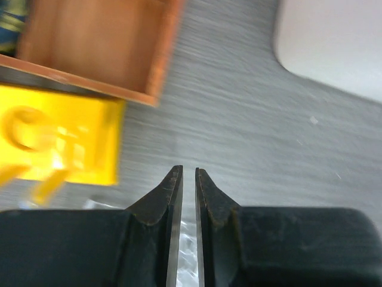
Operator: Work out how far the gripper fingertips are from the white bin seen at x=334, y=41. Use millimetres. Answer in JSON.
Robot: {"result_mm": 215}
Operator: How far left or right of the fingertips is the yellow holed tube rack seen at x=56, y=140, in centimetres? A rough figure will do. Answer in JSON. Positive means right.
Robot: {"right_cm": -11}
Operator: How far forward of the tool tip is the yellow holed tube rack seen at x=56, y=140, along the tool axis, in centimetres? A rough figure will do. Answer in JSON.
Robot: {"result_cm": 4}
